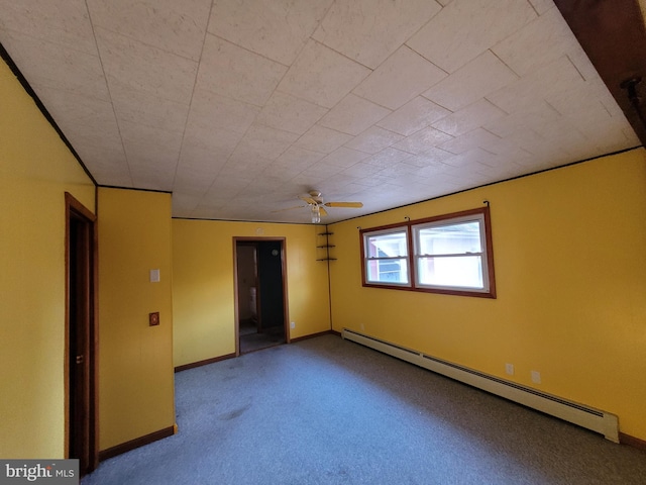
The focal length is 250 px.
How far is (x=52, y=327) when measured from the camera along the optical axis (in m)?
1.29

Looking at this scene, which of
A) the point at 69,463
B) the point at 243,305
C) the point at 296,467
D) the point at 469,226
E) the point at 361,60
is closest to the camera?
the point at 361,60

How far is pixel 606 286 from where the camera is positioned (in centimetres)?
213

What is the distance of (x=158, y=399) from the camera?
7.95 ft

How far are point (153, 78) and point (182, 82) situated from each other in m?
0.10

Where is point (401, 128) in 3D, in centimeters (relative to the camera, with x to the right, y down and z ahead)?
(48, -70, 154)

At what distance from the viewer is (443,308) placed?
338 centimetres

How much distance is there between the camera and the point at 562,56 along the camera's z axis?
1012 millimetres

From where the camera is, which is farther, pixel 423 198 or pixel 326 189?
pixel 423 198

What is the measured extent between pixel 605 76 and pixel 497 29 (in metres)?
0.57

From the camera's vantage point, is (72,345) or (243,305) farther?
(243,305)

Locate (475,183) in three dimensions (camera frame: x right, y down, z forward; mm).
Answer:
(1746, -674, 2844)

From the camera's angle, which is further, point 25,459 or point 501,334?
point 501,334

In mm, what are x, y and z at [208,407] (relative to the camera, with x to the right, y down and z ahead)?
(-1321, 1903, 2873)

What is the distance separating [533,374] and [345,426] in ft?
6.52

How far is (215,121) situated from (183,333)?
373 cm

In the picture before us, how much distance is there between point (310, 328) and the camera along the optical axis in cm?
525

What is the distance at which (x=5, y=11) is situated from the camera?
2.35 ft

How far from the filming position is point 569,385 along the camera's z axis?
2.32 metres

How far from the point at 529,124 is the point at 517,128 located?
61 mm

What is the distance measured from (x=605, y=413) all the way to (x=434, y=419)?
137 centimetres

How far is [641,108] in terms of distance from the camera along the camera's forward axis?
4.06ft

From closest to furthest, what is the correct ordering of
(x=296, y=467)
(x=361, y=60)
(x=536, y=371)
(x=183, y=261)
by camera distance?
(x=361, y=60), (x=296, y=467), (x=536, y=371), (x=183, y=261)
